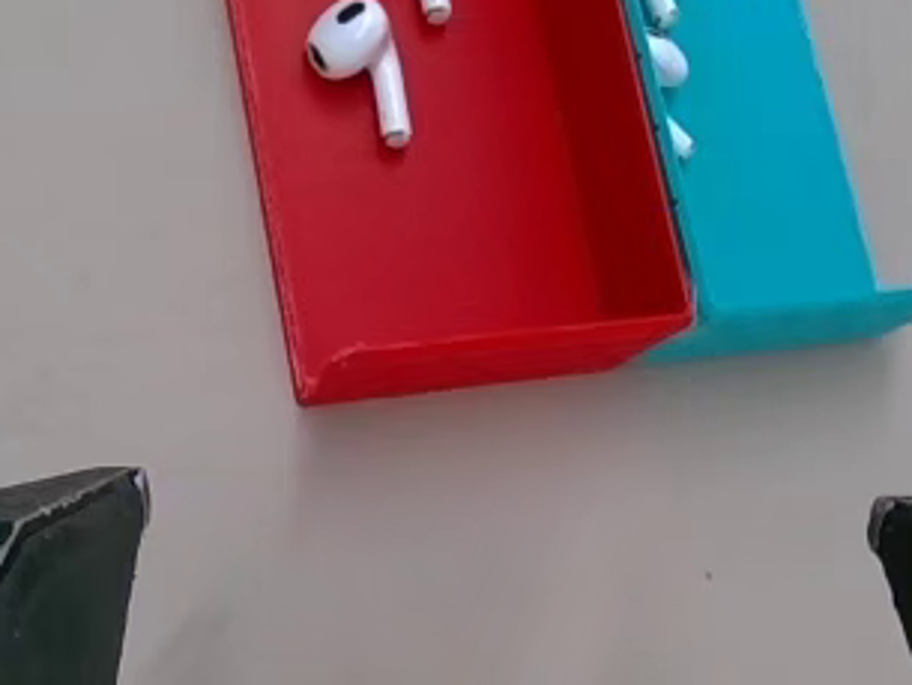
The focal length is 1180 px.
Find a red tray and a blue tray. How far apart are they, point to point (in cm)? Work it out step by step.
Red tray: pixel (500, 249), depth ≈ 24.3 cm
Blue tray: pixel (766, 204), depth ≈ 26.7 cm
Difference across the image ≈ 6.3 cm
Depth difference = 26.7 - 24.3 = 2.4 cm
Total distance = sqrt(difference across the image^2 + depth difference^2) = sqrt(6.3^2 + 2.4^2) = 6.7 cm
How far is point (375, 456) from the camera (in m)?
0.226
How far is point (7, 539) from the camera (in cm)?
7.6
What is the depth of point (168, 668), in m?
0.204
